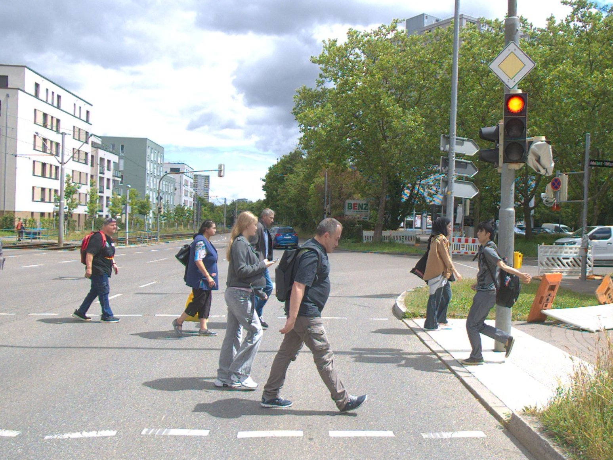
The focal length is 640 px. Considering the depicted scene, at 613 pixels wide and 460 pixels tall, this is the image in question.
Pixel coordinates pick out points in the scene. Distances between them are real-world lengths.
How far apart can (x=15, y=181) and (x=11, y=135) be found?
4.84m

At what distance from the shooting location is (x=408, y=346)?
27.5 feet

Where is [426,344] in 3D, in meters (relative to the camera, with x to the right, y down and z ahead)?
(1.63, 1.47, 8.60)

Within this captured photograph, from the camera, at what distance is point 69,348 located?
8.15m

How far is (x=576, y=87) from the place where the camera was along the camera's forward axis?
106ft

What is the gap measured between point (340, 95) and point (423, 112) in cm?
746

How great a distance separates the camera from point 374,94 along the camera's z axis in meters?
40.1

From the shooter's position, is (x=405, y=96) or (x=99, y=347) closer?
(x=99, y=347)

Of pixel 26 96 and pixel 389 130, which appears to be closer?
pixel 389 130

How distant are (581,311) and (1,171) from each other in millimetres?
71828

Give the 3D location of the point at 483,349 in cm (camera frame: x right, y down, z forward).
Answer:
(199, 128, 713)

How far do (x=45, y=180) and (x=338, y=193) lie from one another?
39990 millimetres

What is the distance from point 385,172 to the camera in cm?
4487

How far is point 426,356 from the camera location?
778cm

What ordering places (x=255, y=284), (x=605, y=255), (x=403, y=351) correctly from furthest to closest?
(x=605, y=255)
(x=403, y=351)
(x=255, y=284)

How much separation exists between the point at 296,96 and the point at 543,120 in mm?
18012

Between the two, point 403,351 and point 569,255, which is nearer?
point 403,351

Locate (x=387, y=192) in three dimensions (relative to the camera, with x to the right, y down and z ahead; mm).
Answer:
(6749, -3003, 52879)

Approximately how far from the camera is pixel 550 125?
40142mm

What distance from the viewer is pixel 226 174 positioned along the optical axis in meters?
53.4

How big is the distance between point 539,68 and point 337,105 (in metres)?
38.9

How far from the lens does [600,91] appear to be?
30123mm

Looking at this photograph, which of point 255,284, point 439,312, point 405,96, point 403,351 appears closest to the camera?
point 255,284
